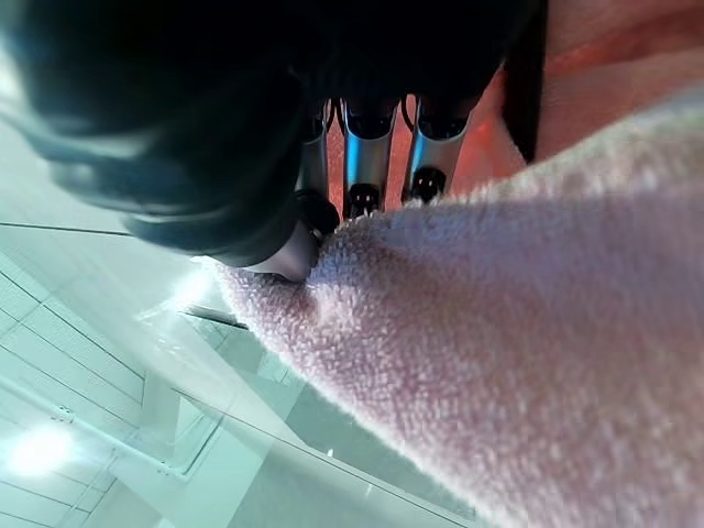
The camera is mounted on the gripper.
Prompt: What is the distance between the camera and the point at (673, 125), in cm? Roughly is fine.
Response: Roughly 9 cm from the viewpoint.

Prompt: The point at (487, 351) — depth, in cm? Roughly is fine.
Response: Its depth is about 9 cm.

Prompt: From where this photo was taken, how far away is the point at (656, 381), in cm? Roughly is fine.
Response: Maybe 8 cm.

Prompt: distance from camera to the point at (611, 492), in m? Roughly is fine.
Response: Approximately 0.07 m.

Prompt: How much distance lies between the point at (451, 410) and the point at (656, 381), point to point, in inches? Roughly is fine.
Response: Approximately 2 in.

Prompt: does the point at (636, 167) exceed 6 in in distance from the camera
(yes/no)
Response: no

